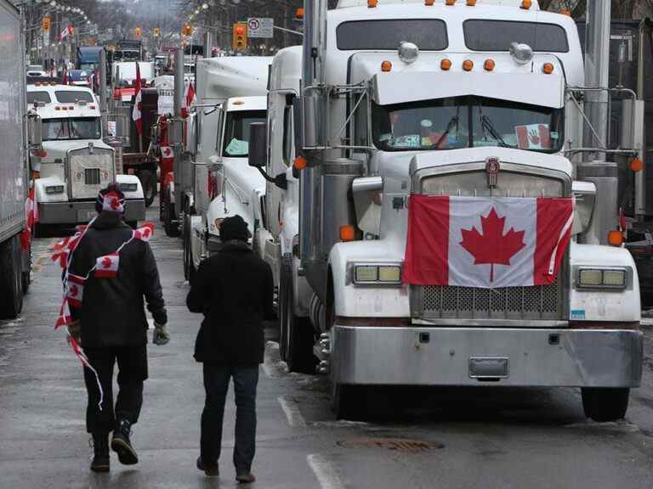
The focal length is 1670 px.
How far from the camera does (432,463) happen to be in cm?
1045

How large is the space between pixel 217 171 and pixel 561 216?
11.0 meters

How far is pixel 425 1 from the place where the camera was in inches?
569

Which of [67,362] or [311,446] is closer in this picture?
[311,446]

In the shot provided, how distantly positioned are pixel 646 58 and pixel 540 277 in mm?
12216

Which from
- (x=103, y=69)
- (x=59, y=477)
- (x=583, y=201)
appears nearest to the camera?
(x=59, y=477)

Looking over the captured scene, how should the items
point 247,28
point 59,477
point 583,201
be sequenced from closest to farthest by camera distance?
1. point 59,477
2. point 583,201
3. point 247,28

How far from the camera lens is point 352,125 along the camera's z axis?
13.1 metres

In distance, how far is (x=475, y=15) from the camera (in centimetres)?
1412

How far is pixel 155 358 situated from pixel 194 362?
1.84ft

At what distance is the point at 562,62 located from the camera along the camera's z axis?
1389 cm

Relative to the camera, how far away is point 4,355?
53.5 ft

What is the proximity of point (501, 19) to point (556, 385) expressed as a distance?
3848 millimetres

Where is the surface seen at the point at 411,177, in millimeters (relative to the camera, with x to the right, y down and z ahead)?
(604, -478, 11836)

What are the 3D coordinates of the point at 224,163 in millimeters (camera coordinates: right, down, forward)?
(-1325, -1059, 21812)

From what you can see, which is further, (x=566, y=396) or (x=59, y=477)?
(x=566, y=396)

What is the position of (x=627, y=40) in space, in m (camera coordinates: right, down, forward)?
(4.25, -2.88, 23.58)

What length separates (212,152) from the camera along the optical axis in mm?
24422

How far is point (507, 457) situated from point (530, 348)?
1.10 meters

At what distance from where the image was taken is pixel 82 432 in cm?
1162

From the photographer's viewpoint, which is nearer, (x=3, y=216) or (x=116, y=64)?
(x=3, y=216)

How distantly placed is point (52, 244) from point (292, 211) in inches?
716

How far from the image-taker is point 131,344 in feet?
33.2
